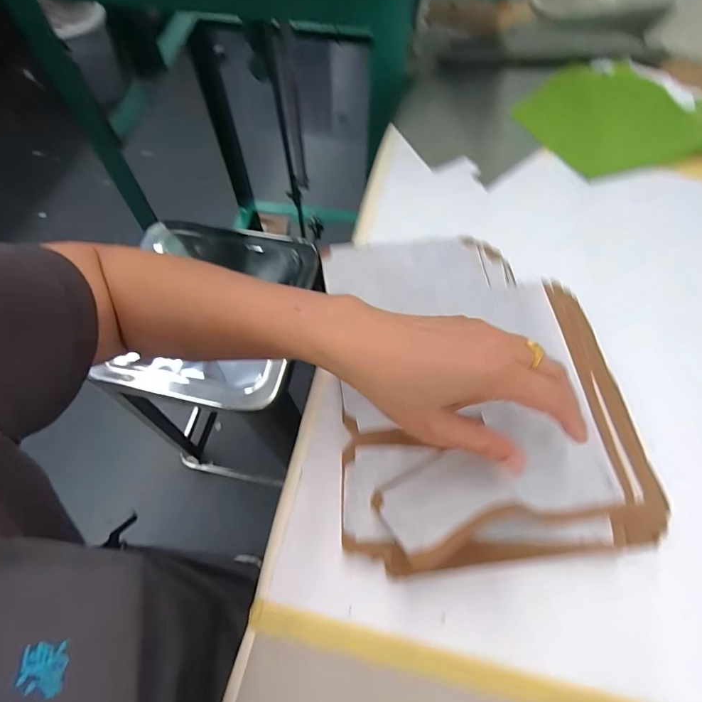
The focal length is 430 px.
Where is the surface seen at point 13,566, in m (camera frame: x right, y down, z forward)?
(-0.128, 0.082, 0.167)

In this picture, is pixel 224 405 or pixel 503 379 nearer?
pixel 503 379

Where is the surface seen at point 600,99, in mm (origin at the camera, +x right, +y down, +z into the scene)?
(308, -309, 517)

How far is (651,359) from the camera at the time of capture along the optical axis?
0.489m

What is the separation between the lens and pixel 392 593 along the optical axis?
0.906 ft

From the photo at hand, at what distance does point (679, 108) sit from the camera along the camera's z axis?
489 millimetres

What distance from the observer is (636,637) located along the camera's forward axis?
43.5 cm

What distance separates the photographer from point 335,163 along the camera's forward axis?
116.2 centimetres

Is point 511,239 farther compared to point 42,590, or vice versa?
point 511,239

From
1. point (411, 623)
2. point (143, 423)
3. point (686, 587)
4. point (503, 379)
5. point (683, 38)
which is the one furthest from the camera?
point (143, 423)

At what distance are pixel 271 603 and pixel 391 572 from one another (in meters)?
0.077

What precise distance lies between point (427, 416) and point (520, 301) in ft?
0.625

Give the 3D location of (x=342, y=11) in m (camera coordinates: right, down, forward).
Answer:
(-0.009, -0.394, 0.496)

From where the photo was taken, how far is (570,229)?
0.476m

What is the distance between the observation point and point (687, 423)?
474mm

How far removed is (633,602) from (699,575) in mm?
72

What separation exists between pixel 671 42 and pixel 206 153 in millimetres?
1060

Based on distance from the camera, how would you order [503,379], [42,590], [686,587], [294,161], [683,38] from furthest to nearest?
[294,161] > [683,38] > [686,587] > [503,379] > [42,590]

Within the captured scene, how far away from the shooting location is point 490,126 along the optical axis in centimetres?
56.5

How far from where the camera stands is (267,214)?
4.157 feet

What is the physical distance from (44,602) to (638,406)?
565 mm

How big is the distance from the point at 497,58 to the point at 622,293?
318 millimetres
